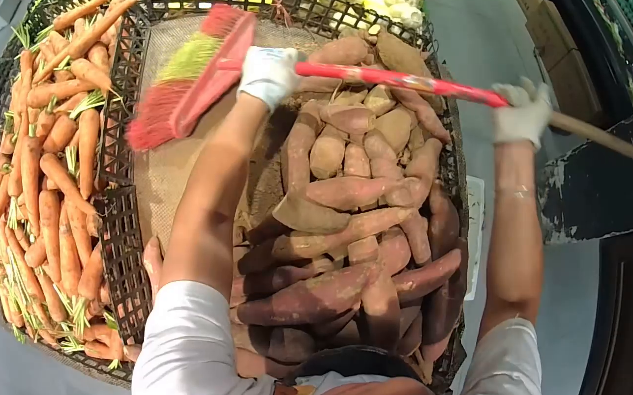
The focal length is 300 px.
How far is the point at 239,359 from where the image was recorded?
1.381 feet

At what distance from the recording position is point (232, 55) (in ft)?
1.63

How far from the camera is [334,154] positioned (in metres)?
0.51

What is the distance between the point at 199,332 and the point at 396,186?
1.172ft

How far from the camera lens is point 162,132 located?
0.42 metres

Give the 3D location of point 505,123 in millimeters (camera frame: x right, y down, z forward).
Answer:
(256, -91, 336)

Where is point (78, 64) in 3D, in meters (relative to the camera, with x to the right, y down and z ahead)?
(-0.414, -0.234, 0.367)

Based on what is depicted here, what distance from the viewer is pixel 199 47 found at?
1.542 feet

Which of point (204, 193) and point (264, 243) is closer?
point (204, 193)

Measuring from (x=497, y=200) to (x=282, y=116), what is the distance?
16.11 inches

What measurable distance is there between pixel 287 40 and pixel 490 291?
0.61 m

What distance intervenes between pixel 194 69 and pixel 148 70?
0.15 m

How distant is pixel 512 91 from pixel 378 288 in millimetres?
333

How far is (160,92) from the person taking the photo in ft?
1.47

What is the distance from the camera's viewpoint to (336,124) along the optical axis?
19.92 inches

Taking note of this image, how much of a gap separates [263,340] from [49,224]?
1.307 ft

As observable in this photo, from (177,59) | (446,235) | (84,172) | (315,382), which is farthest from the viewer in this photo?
(446,235)

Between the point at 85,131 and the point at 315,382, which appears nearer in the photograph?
the point at 315,382

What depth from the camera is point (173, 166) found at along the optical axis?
0.50m

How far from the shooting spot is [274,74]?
0.41 meters

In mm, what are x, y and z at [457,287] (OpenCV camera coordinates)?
(245, 155, 461)

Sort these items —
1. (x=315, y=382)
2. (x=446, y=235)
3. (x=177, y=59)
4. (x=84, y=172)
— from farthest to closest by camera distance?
(x=446, y=235)
(x=177, y=59)
(x=84, y=172)
(x=315, y=382)
